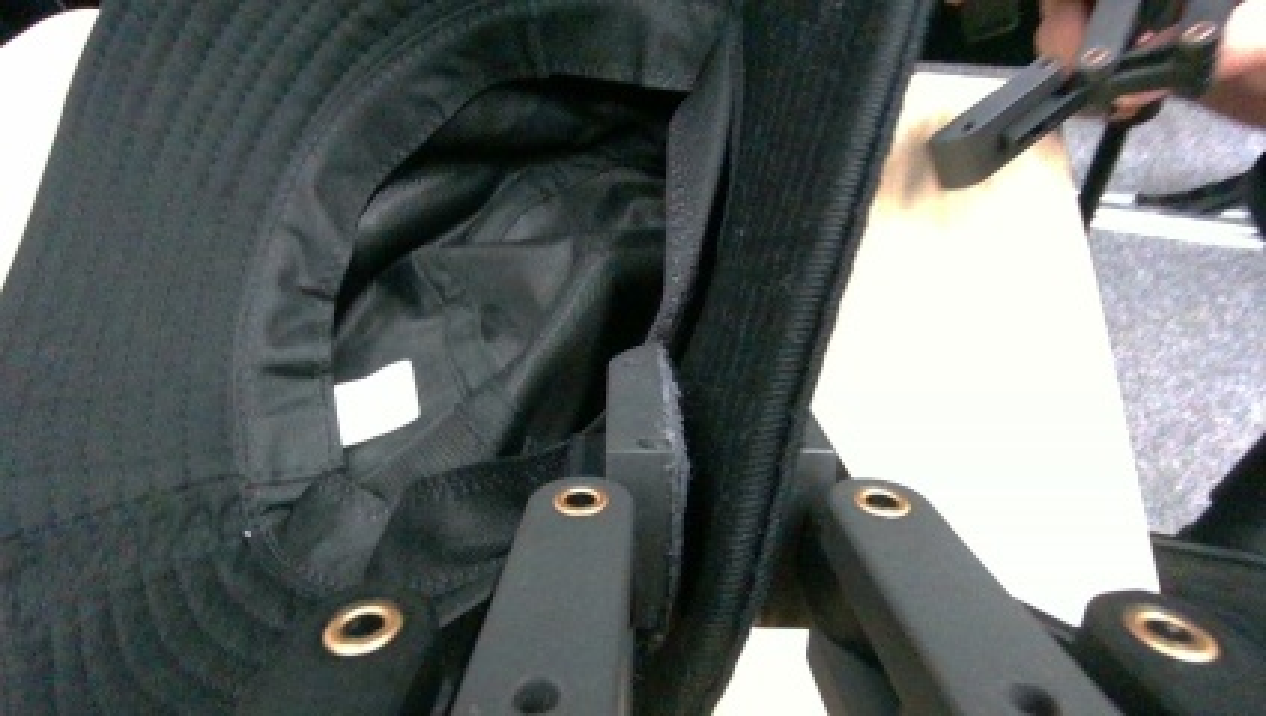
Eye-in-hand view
Output the position of the white label relative to the camera: x, y, z in cm, axes x right, y down, z forward.
Answer: (-9.1, 1.6, 22.9)
Tell me the coordinates of the stitched brim in the camera's frame of reference, where the axes are x right, y down, z forward, in cm.
Answer: (1.8, -1.2, 8.4)
